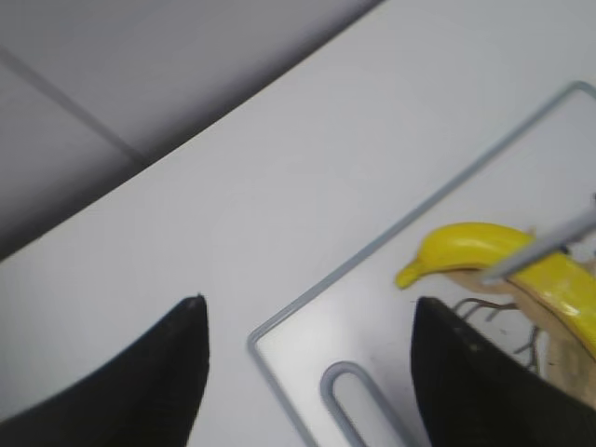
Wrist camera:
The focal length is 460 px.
Judging by eye, the surface at x=118, y=17 is 326 mm from the camera.
The surface at x=146, y=268 has a depth from the camera of 401 mm.
The surface at x=399, y=223 lies at roughly 371 mm from the camera.
Of the surface at x=507, y=294 and the surface at x=195, y=99, the shallower in depth is the surface at x=507, y=294.
The surface at x=272, y=382 is at a depth of 346 mm.
The 3D distance between the surface at x=525, y=237 and the surface at x=507, y=294 comes to 48 mm.
distance from the surface at x=272, y=382 to the surface at x=118, y=17 is roughly 288 mm
The camera is separated from the surface at x=525, y=237 by 319 mm.
